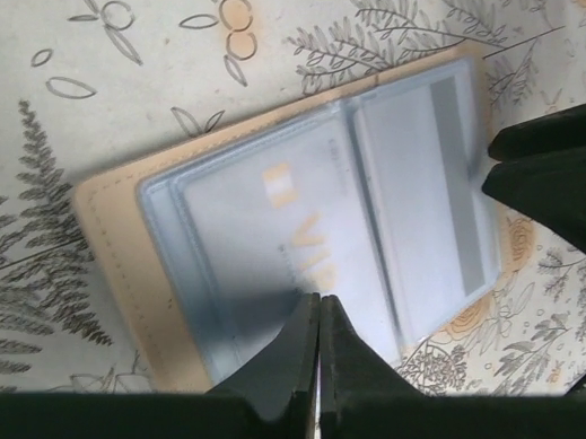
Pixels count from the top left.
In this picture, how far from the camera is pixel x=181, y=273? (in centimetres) Approx. 13.1 centimetres.
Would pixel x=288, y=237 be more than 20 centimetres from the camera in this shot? No.
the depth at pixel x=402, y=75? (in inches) Approx. 6.7 inches.
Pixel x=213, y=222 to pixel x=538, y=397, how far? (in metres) Approx. 0.110 metres.
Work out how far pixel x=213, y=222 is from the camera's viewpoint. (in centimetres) Approx. 13.5 centimetres.
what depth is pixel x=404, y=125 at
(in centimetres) Approx. 17.1 centimetres.
